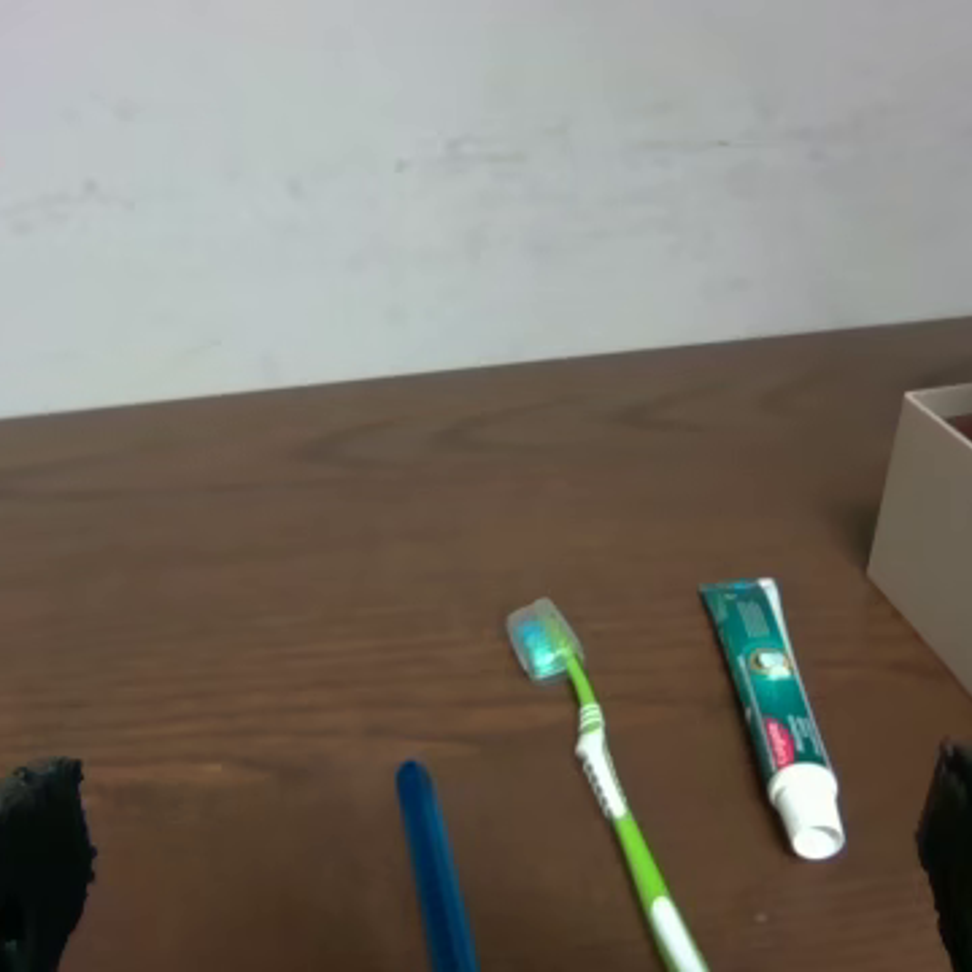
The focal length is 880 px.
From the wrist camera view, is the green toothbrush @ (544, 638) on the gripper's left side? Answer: No
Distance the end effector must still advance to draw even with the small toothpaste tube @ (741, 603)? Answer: 23.8 centimeters
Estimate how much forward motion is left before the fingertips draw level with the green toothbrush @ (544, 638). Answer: 22.8 centimeters
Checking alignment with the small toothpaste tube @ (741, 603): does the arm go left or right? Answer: Right
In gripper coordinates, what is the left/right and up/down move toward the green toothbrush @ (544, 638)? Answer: 2.3 centimeters to the right, then 14.3 centimeters down
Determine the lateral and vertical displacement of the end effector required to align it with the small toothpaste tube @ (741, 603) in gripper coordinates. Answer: 10.6 centimeters to the right, then 13.3 centimeters down
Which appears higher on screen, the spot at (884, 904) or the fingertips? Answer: The fingertips
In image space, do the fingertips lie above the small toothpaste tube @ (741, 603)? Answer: No
